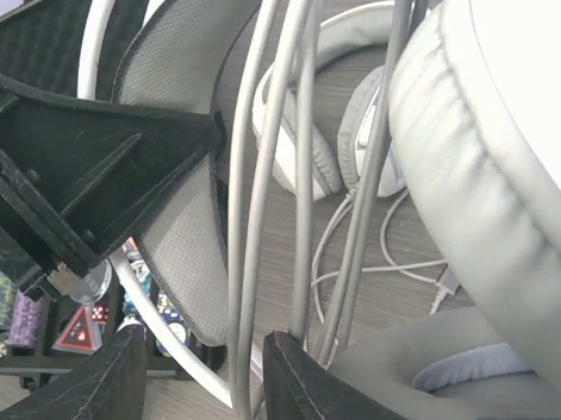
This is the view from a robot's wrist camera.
Horizontal alignment with the grey ear cushion located at [325, 175] requires moving which way, left or right? -> right
How far is the grey ear cushion located at [325, 175] beyond where the jaws currently end, along the gripper axis? -> about 266 mm
